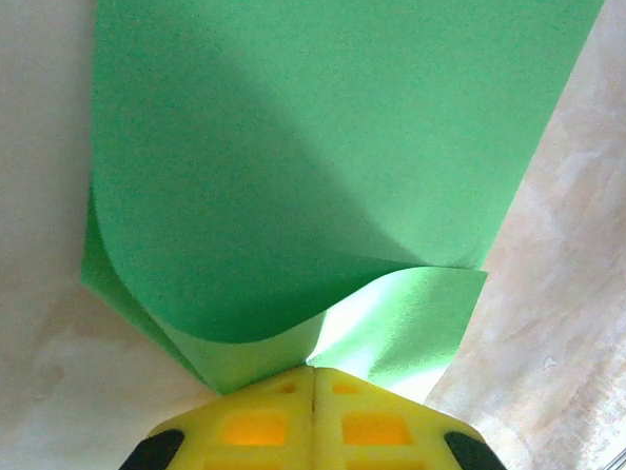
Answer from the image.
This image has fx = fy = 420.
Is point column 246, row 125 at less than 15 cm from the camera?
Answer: Yes
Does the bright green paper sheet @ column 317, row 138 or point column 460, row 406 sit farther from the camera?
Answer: point column 460, row 406
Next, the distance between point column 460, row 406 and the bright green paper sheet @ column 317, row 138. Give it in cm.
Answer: 12.4
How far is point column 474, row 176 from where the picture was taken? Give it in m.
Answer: 0.099
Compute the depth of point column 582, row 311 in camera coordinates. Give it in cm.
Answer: 18.3
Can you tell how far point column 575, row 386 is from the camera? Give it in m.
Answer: 0.230
